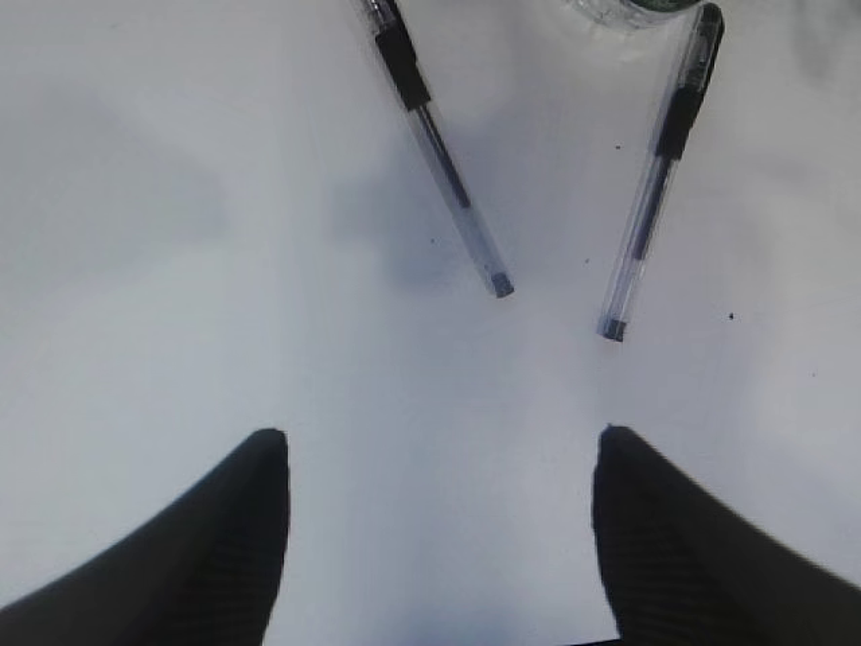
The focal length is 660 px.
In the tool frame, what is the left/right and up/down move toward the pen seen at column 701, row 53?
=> right 4.5 in, up 2.7 in
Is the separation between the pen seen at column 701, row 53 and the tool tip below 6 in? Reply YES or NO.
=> NO
